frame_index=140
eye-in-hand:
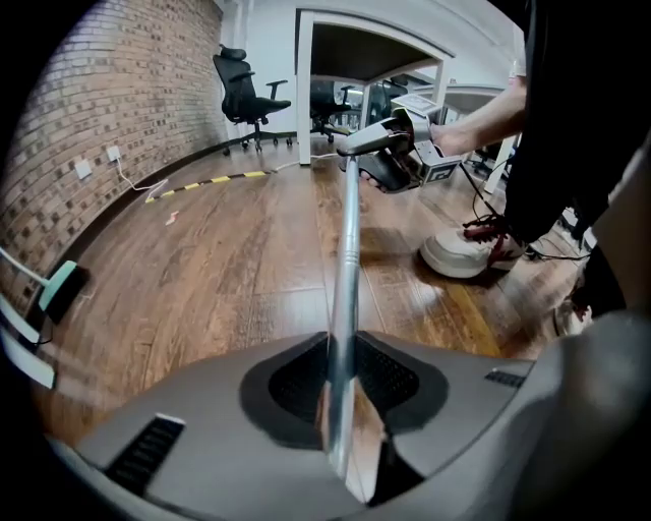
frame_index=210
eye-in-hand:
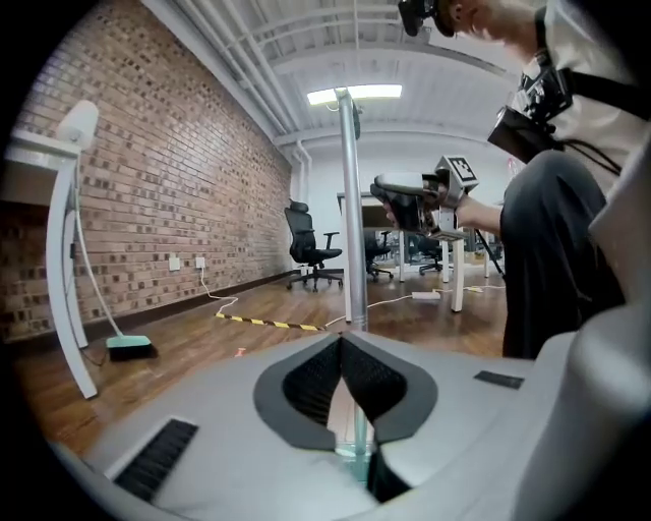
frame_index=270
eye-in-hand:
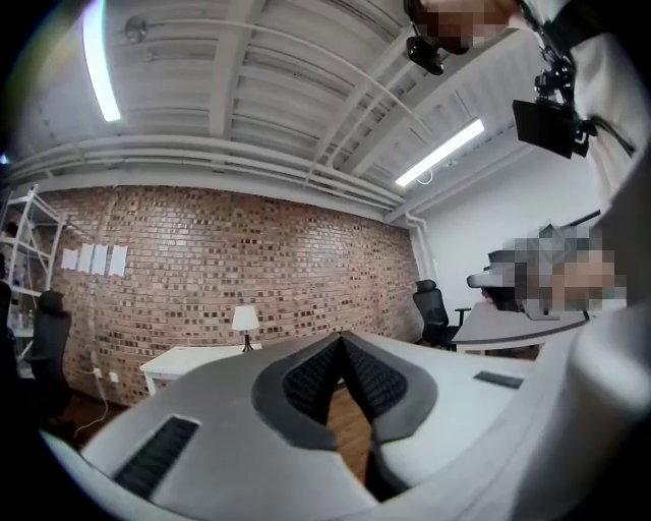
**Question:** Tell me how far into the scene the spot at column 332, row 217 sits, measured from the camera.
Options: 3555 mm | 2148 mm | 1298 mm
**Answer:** 2148 mm

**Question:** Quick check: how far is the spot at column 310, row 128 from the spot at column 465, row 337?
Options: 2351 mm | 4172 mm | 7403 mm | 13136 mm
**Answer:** 2351 mm

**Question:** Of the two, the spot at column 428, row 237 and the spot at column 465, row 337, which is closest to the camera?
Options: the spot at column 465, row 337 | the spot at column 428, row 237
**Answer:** the spot at column 465, row 337

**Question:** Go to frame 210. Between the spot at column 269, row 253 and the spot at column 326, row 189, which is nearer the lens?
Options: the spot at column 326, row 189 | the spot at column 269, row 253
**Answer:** the spot at column 269, row 253

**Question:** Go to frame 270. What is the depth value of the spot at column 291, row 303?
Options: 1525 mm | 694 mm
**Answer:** 1525 mm

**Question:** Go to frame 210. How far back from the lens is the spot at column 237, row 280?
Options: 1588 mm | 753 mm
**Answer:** 1588 mm

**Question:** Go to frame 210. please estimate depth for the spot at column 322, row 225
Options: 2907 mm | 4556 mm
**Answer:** 2907 mm

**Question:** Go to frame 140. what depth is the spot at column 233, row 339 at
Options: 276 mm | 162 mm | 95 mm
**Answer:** 162 mm

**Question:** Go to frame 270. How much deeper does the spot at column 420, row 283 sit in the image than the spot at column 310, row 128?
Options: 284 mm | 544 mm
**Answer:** 544 mm

